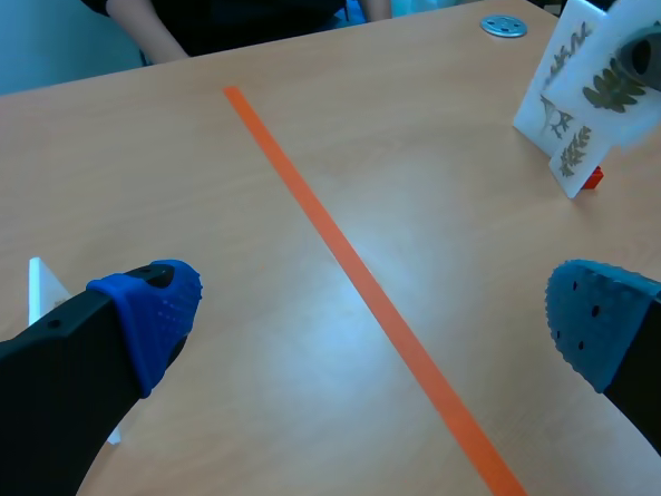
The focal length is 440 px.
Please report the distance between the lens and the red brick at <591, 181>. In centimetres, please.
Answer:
45.2
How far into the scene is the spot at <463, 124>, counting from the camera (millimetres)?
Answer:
524
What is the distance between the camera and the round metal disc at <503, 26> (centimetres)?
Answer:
68.5
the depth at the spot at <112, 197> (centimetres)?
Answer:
43.2
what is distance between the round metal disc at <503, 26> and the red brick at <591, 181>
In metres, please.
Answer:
0.363
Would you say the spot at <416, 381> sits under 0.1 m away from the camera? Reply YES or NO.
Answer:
NO
